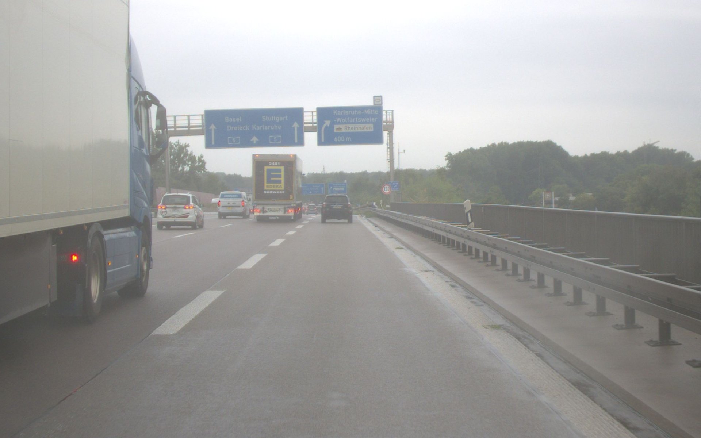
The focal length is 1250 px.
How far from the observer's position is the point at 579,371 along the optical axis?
10003 mm

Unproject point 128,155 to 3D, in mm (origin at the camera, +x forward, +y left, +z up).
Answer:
(15892, 2788, 750)

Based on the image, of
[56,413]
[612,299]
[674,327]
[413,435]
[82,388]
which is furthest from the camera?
[612,299]

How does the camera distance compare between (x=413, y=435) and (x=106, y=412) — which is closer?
(x=413, y=435)

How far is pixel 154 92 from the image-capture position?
17916 millimetres

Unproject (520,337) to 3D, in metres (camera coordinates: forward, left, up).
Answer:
(12.35, -1.70, -1.21)

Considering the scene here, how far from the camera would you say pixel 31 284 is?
11.0 metres

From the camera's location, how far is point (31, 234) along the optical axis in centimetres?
1095

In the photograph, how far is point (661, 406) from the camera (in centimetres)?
799

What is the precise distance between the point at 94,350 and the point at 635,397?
5129 mm

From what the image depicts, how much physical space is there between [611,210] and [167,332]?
7.52 metres

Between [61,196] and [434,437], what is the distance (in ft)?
18.6

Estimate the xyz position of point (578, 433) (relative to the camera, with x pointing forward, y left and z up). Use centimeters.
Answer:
(755, -139, -131)

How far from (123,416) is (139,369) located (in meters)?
2.13

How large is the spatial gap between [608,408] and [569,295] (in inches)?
293

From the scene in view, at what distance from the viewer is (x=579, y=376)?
9.83 meters

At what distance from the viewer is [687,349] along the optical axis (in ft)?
33.7

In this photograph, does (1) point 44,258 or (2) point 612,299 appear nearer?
(1) point 44,258

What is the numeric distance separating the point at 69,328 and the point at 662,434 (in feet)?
24.7

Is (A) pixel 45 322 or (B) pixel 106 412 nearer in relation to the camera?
(B) pixel 106 412

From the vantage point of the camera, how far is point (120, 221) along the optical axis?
16.5 metres

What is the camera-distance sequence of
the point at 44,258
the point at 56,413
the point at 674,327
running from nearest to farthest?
the point at 56,413 < the point at 674,327 < the point at 44,258

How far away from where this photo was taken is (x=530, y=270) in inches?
791
